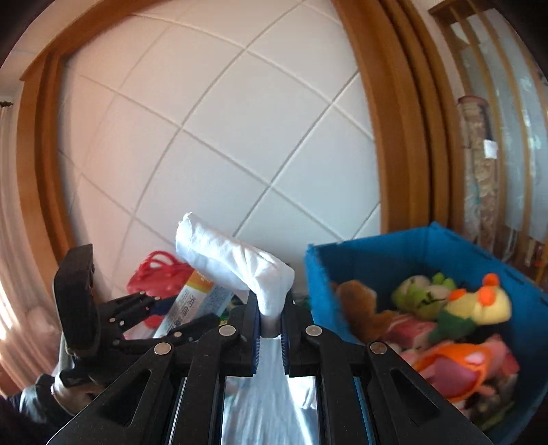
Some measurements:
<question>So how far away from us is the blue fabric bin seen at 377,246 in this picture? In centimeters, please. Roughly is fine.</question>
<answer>About 52 cm from the camera.</answer>
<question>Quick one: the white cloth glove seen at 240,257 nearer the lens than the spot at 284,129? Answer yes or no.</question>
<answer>Yes</answer>
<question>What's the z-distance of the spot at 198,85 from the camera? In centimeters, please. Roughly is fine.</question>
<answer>Depth: 63 cm.</answer>
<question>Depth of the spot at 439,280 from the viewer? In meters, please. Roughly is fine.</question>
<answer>Approximately 0.41 m.</answer>
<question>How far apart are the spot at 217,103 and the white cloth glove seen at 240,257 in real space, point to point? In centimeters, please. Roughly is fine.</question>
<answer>About 77 cm, straight-line.</answer>
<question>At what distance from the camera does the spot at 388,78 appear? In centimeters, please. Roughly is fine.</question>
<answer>Around 55 cm.</answer>
